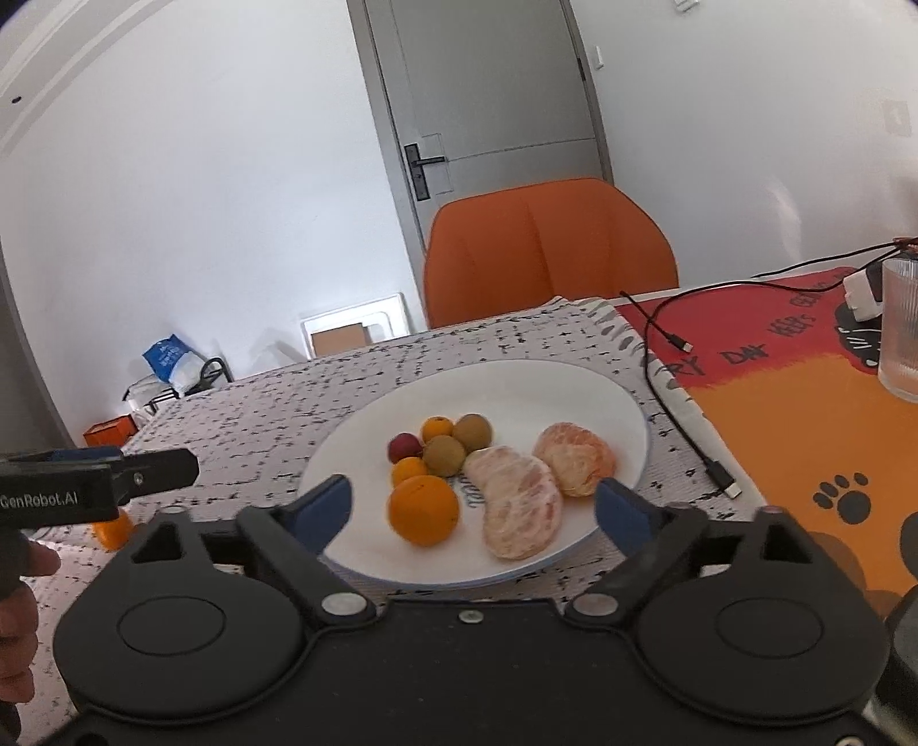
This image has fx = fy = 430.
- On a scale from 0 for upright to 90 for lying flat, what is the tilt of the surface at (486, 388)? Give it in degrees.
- Roughly 51 degrees
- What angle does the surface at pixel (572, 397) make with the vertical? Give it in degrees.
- Roughly 50 degrees
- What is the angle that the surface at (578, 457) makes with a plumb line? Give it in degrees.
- Roughly 65 degrees
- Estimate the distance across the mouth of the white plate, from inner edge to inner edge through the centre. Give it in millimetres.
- Roughly 191 millimetres
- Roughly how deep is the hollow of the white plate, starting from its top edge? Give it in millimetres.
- Roughly 35 millimetres
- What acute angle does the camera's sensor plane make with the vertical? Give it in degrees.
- Roughly 24 degrees
